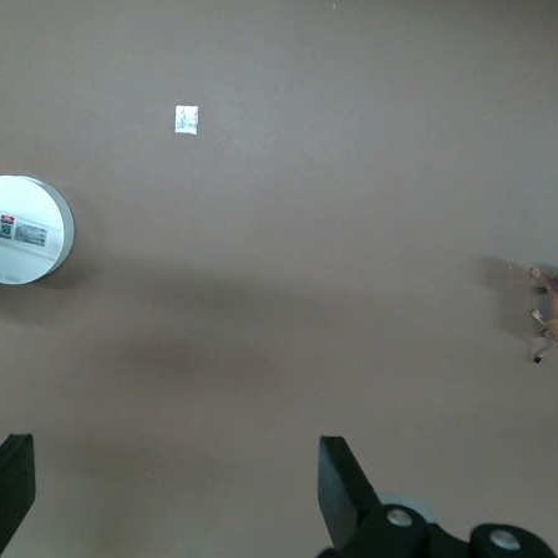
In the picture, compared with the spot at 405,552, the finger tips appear higher.
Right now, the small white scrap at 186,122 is 0.42 metres from the gripper tips.
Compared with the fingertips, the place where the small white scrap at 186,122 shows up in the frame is higher.
